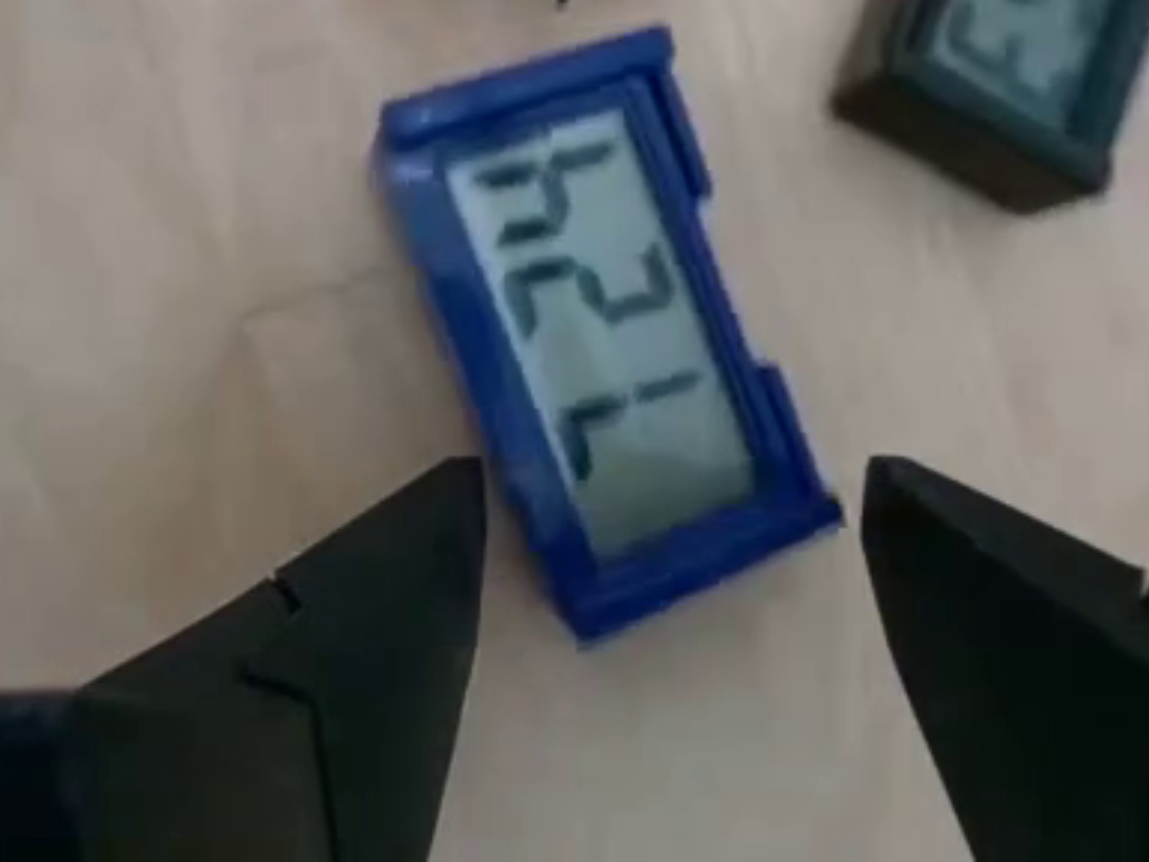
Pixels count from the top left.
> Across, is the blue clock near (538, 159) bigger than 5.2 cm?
nope
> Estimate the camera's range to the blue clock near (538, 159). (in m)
0.111
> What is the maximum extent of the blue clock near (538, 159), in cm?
6.2
